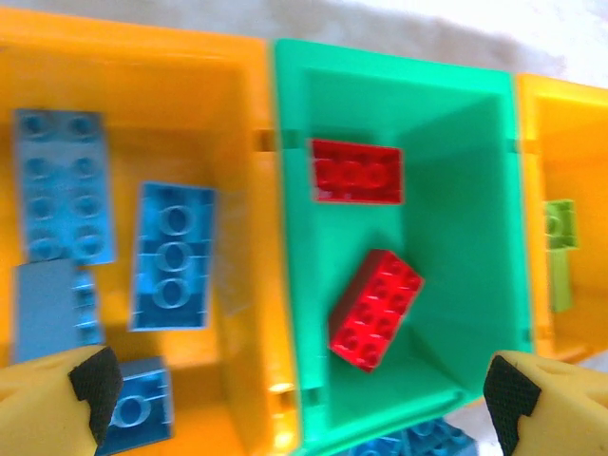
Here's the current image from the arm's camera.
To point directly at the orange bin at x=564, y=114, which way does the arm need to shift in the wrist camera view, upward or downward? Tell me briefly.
The gripper should go up.
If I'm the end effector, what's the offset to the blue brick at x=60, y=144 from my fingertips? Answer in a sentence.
Travel 0.097 m to the left, 0.038 m up and 0.078 m forward.
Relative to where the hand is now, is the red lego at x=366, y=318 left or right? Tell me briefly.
Right, I think.
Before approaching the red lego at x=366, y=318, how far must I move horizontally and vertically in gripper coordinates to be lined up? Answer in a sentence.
Move the gripper 0.036 m to the right and 0.060 m down.
